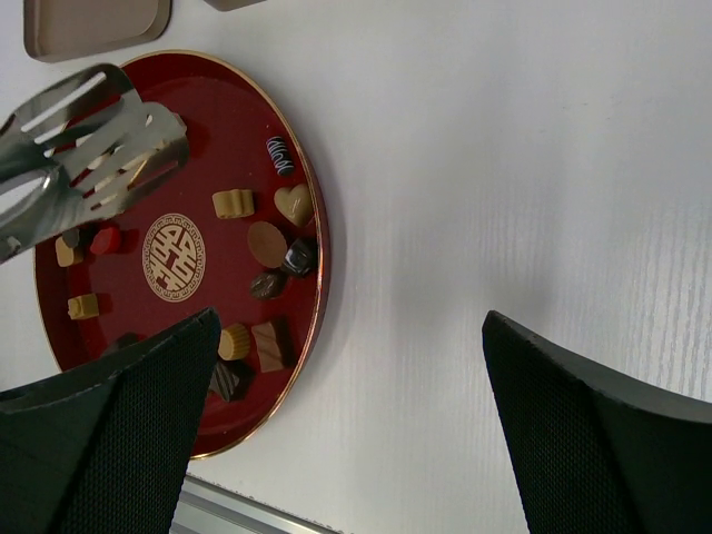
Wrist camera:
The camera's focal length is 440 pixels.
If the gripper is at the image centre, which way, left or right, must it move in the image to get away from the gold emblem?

Right

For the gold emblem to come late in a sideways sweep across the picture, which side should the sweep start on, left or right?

Right

